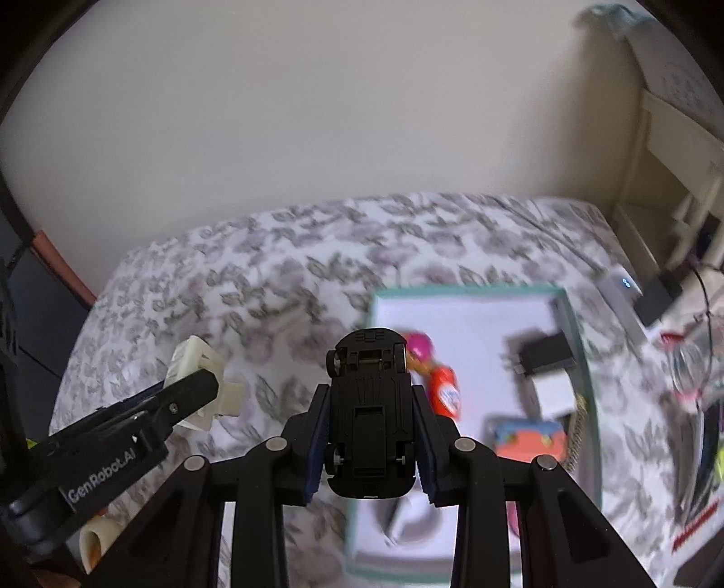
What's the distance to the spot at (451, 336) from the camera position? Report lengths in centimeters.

Approx. 29.2cm.

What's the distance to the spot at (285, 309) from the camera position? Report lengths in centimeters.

Approx. 35.9cm.

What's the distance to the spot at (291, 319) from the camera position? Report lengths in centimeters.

Approx. 34.9cm.

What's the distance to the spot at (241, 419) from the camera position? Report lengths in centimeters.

Approx. 28.4cm.

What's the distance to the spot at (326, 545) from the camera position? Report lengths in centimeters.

Approx. 19.6cm.

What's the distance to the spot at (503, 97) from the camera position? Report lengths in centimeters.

Approx. 29.3cm.

